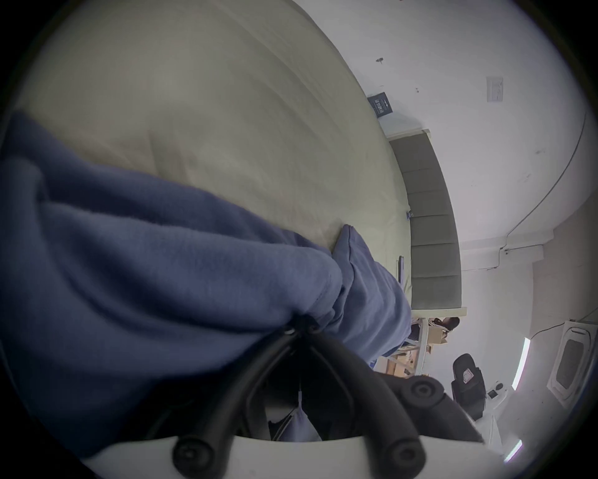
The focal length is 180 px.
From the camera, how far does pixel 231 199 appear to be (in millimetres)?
96

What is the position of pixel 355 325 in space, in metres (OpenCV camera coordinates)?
(0.047, 0.071, 0.132)

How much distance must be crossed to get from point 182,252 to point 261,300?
4.2 centimetres

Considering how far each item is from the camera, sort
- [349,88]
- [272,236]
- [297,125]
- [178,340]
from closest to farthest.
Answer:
[178,340], [272,236], [297,125], [349,88]

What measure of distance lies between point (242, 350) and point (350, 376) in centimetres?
5.0

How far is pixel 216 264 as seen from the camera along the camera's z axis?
0.231 ft

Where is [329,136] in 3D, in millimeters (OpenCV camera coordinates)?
(39, -135, 204)

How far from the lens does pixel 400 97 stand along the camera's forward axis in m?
0.76

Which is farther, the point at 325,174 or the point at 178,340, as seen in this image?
the point at 325,174

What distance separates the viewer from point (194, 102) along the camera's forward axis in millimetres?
69

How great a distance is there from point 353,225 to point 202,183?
19.9cm

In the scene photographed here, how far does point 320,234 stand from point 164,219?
134 millimetres

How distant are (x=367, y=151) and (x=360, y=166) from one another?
10.2 centimetres

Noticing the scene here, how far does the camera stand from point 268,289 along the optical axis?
8.3 cm

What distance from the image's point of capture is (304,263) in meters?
0.10

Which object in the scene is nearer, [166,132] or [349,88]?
[166,132]

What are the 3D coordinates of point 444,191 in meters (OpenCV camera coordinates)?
(0.820, -0.274, 0.755)

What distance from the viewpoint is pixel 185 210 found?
74mm

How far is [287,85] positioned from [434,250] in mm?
950

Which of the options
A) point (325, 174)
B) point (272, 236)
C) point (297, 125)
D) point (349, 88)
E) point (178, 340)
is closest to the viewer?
point (178, 340)

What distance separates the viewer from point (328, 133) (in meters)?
0.20

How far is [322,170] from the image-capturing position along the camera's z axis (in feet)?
0.60

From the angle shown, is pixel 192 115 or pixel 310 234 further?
pixel 310 234
